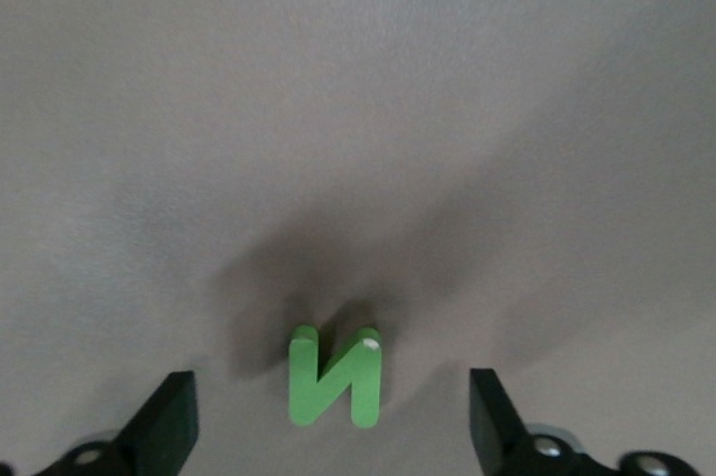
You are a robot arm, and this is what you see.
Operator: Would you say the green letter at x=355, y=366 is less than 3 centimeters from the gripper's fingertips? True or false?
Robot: true
